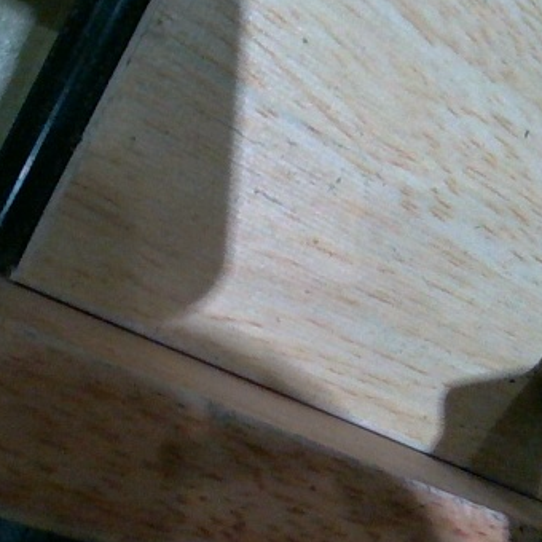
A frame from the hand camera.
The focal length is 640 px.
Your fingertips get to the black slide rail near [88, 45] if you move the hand two centimetres to the left, five centimetres up and zero centimetres back.
